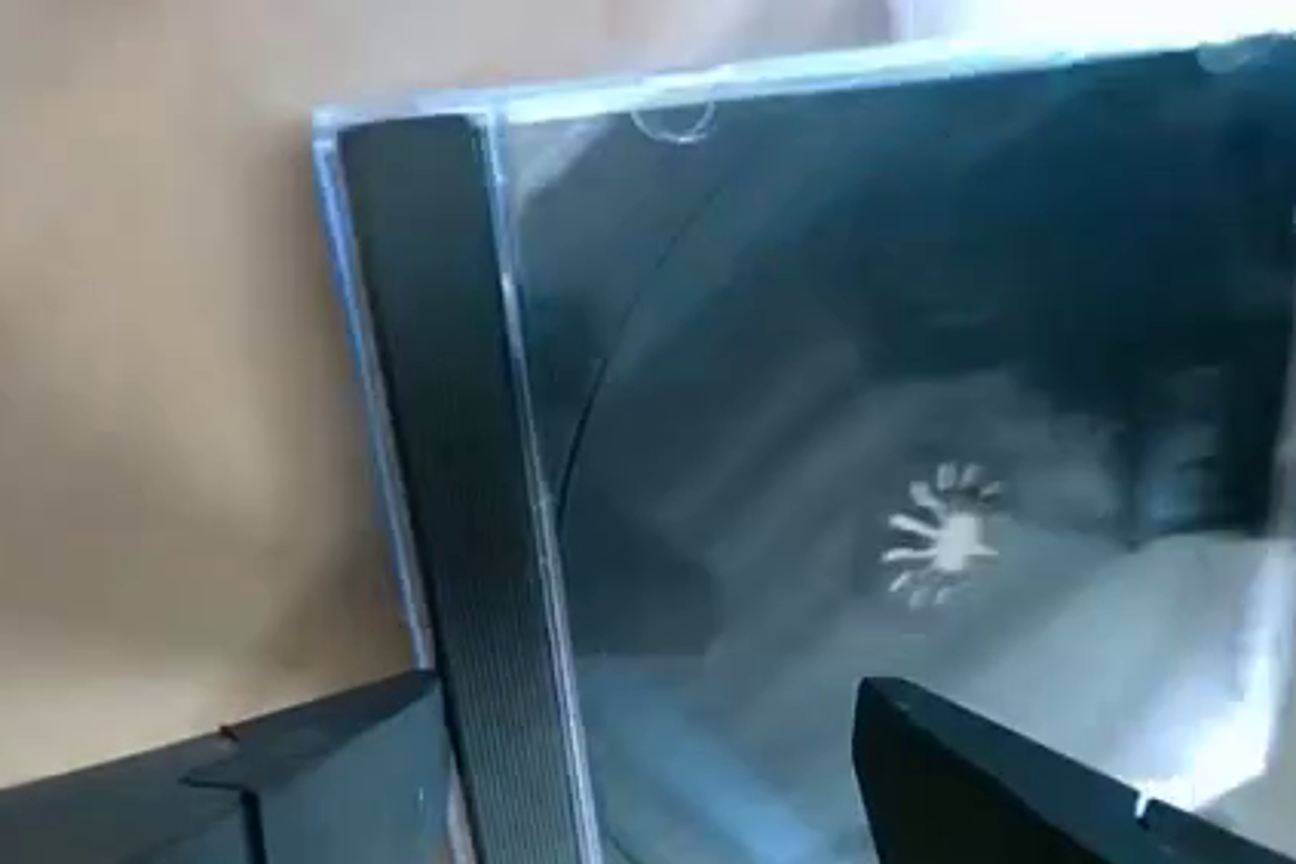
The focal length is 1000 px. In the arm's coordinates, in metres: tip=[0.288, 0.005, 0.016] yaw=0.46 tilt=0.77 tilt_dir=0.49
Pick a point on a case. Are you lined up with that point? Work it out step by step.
Case: at (896, 513)
Where the gripper would land if it went straight down: (546, 662)
Offset right in the picture ≈ 0.061 m
Offset up in the picture ≈ 0.009 m
Picture right, in the arm's axes = (cos(yaw), sin(yaw)) = (cos(0.46), sin(0.46)) = (0.896, 0.444)
Picture up, in the arm's axes = (-sin(yaw), cos(yaw)) = (-0.444, 0.896)
Move = offset right · picture right + offset up · picture up = 0.061 · (0.896, 0.444) + 0.009 · (-0.444, 0.896) = (0.051, 0.035) m
Target = tip + move = (0.288, 0.005) + (0.051, 0.035) = (0.339, 0.040) m
Distance to move = √(0.051² + 0.035²) = 0.062 m
Lined up (within 0.02 m)? 0.062 ≥ 0.02, so no
